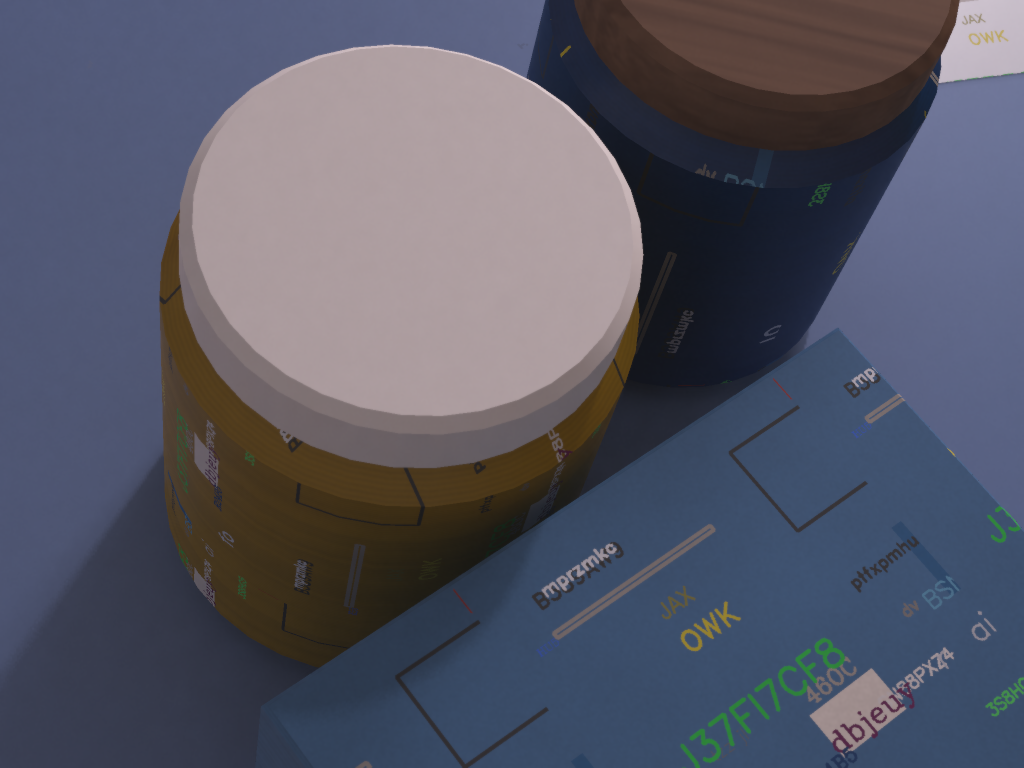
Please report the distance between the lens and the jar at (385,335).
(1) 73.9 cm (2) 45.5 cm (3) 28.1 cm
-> 3
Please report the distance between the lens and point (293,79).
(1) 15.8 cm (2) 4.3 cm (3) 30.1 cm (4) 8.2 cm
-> 3
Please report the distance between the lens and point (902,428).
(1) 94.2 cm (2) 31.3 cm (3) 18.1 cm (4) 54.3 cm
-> 2
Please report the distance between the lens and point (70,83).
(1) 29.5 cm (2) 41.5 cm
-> 2
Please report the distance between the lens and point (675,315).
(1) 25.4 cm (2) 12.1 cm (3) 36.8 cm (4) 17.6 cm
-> 3
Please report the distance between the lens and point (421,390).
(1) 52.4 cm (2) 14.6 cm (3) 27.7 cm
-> 3
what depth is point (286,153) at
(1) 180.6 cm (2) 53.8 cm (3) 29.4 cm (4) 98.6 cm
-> 3
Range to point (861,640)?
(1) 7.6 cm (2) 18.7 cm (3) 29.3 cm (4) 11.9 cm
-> 3
